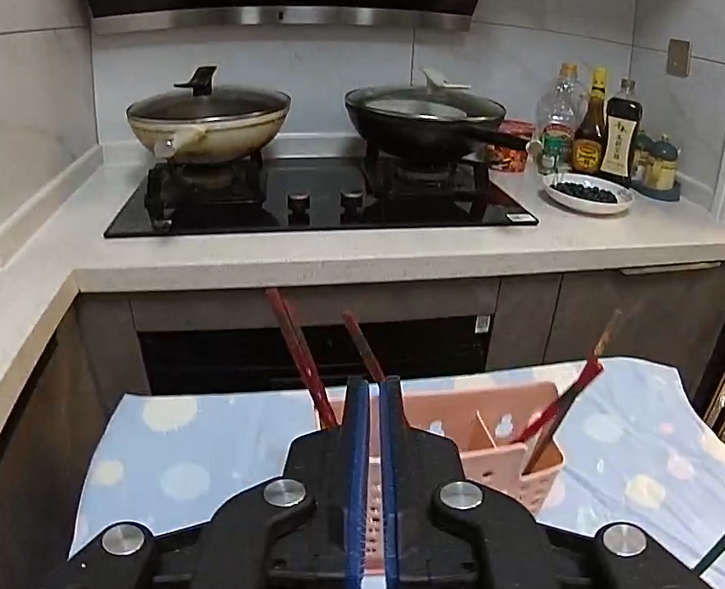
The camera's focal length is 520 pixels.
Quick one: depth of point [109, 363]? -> I'd say 79.5 centimeters.
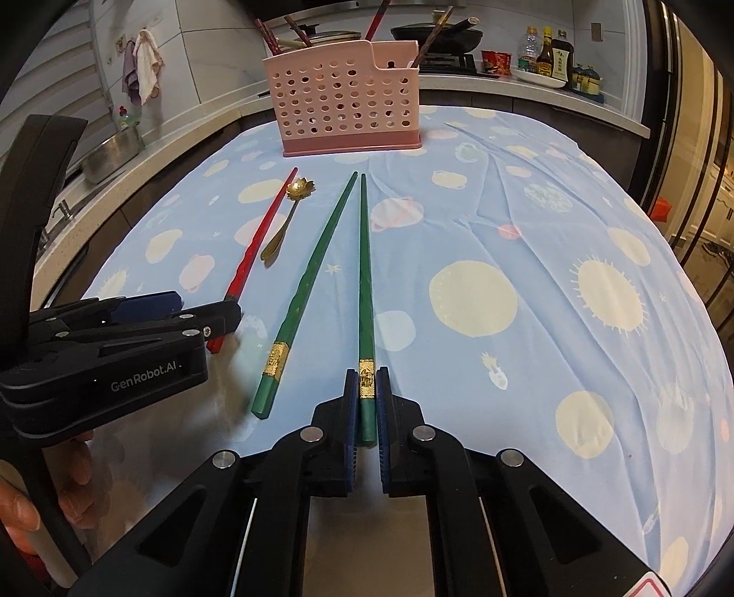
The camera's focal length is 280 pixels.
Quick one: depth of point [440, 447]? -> I'd say 6.9 centimeters.
